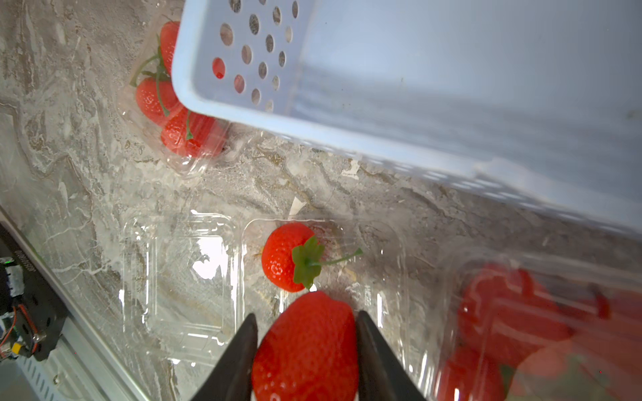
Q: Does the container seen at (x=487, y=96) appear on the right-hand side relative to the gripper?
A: Yes
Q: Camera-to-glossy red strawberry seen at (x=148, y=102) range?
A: 17.2 cm
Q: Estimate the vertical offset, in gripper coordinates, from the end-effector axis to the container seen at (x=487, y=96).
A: Up by 7.9 cm
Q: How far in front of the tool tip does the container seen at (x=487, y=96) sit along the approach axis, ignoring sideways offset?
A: 8.0 cm
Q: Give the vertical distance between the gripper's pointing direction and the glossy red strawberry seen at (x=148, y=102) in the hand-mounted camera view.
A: Up by 7.2 cm
